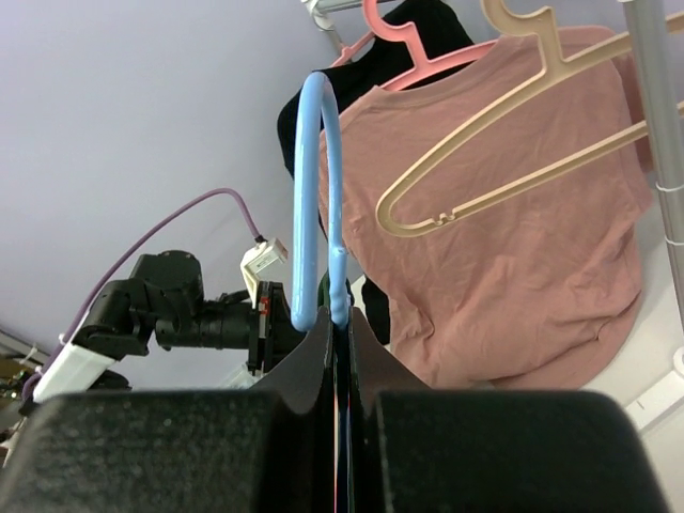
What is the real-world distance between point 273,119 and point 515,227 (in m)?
0.476

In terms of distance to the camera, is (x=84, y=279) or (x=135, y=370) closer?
(x=84, y=279)

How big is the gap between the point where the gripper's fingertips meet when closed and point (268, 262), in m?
0.317

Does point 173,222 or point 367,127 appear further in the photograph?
point 173,222

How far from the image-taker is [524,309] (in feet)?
2.190

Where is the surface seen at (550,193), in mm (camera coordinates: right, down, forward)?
(291, -95, 591)

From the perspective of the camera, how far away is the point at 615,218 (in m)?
0.571

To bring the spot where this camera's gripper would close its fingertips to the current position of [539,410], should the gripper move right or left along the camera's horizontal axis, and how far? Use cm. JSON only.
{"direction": "right", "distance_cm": 1.7}

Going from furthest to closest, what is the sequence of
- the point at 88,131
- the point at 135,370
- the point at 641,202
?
the point at 135,370 > the point at 88,131 > the point at 641,202

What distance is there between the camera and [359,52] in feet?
2.291

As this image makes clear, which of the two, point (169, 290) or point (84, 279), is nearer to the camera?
point (169, 290)

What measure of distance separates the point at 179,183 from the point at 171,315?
1.301 feet

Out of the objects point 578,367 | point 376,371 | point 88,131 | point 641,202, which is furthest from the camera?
point 88,131

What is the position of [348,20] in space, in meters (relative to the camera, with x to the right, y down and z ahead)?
(0.005, -0.437, 0.755)

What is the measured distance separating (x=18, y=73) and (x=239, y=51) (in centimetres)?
32.6

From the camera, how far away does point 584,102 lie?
0.507 metres

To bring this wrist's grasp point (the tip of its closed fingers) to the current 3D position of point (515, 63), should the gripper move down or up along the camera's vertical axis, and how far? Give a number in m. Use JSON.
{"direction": "up", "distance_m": 0.254}

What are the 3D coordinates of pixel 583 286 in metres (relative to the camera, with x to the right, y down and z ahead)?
(0.356, 0.039, 0.625)

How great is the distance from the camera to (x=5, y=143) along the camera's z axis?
63.5cm

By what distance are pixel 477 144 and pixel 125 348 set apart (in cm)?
50.1

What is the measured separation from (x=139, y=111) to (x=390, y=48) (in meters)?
0.430

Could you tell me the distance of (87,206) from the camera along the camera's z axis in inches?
28.34

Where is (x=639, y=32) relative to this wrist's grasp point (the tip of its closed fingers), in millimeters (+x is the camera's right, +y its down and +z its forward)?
(195, -170, 123)

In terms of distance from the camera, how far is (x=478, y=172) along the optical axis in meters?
0.594

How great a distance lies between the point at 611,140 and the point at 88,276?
0.834m

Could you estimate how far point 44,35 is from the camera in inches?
23.51

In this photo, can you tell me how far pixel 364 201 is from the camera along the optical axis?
65.5 centimetres
